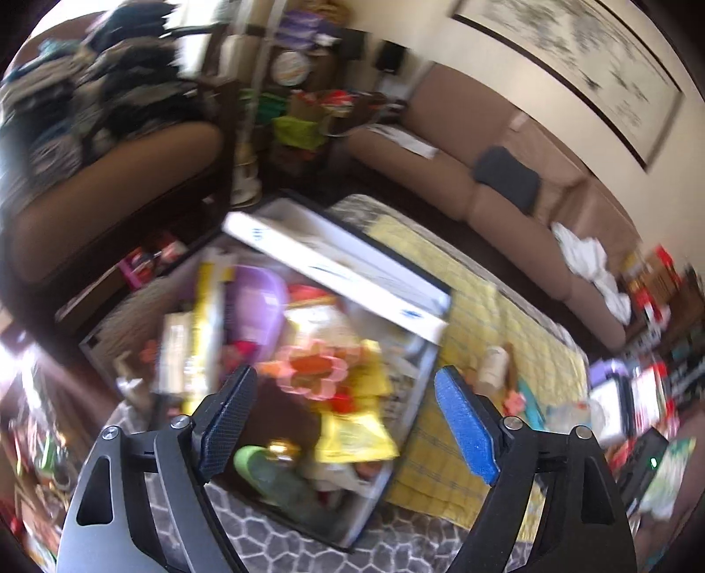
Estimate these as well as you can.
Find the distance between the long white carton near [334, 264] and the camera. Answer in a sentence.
The camera is 0.265 m from the long white carton near [334, 264].

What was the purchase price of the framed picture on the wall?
The price of the framed picture cannot be determined from the photograph.

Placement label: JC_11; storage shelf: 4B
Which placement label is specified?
JC_11

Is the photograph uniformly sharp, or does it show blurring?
The photograph shows noticeable blurring, particularly towards its left side.

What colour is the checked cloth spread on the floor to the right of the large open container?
The checked cloth is yellow.

